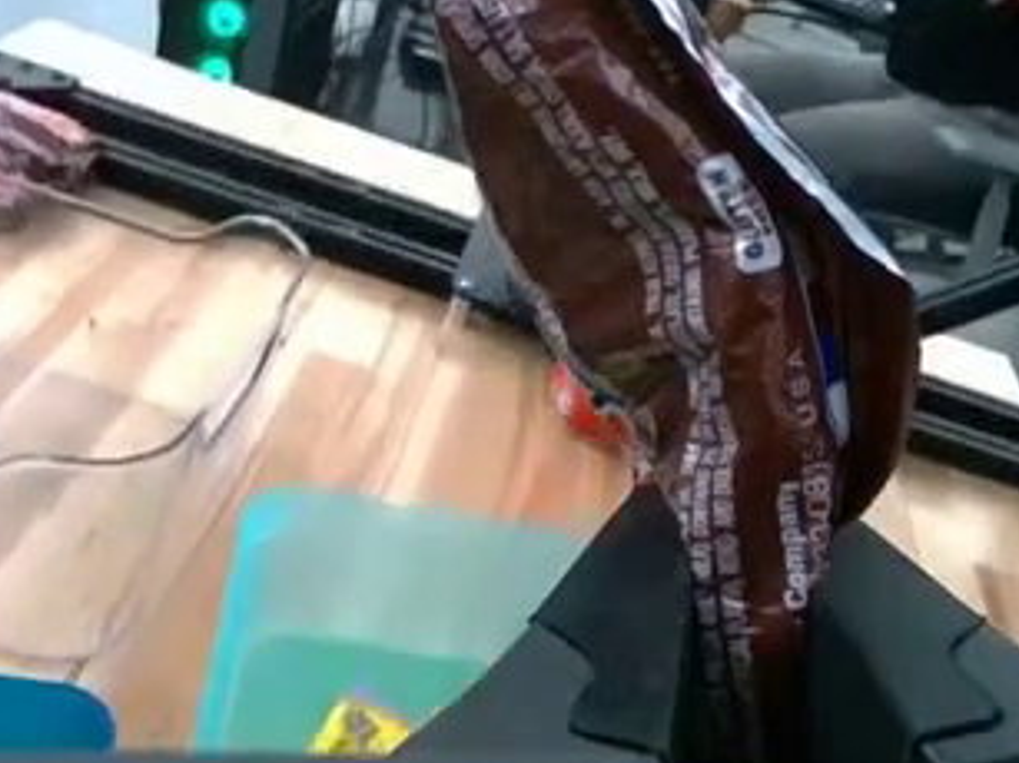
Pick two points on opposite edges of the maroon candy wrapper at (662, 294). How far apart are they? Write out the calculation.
Physical span ≈ 2.8 cm
Opposite edges: (542, 337), (861, 225)
Span in the image = sqrt((861 - 542)^2 + (337 - 225)^2) = 338 px
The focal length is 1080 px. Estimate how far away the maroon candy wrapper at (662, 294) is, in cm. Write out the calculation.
Depth = focal length * physical span / span in the image = 1080 * 2.8 / 338 = 8.9 cm
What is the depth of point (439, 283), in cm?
64.1
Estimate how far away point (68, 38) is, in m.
0.750
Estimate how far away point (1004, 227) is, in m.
2.055
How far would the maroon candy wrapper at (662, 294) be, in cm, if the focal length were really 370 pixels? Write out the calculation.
Depth = focal length * physical span / span in the image = 370 * 2.8 / 338 = 3.1 cm
